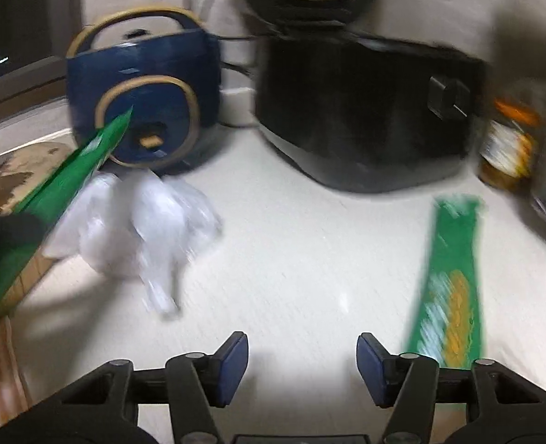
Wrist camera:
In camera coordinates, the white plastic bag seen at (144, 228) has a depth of 25.6 centimetres.
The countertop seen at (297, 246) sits 30.2 centimetres from the camera.
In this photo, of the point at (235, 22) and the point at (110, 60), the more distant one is the point at (235, 22).
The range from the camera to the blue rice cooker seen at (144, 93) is 33.9 centimetres.
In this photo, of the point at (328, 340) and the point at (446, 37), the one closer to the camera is the point at (328, 340).
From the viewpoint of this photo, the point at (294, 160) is 40.9 centimetres away.
